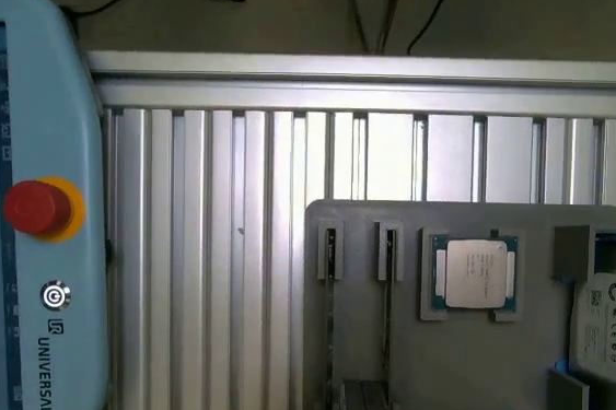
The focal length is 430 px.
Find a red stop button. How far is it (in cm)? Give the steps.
Pixel: (36, 207)
Edges: (37, 180), (37, 234)
Apparent size = 234 - 180 = 54 px
Real size ≈ 2.8 cm
Depth = focal length * real size / apparent size = 430 * 2.8 / 54 = 22.3 cm
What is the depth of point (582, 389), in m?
0.243
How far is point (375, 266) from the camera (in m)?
0.277
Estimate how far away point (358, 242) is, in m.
0.277
